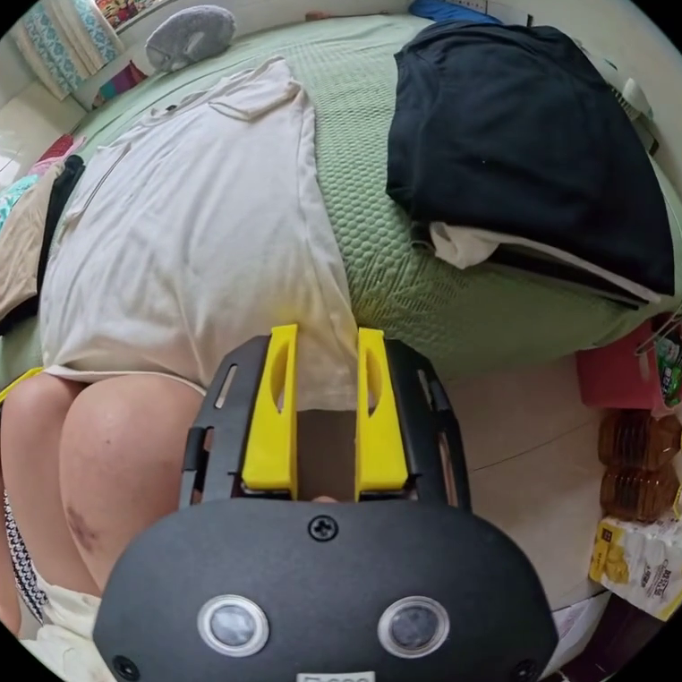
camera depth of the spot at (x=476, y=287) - 16.0cm
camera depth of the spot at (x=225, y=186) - 18.4cm
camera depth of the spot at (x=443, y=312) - 16.7cm
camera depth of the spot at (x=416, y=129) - 14.2cm
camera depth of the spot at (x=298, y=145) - 18.8cm
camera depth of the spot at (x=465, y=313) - 16.7cm
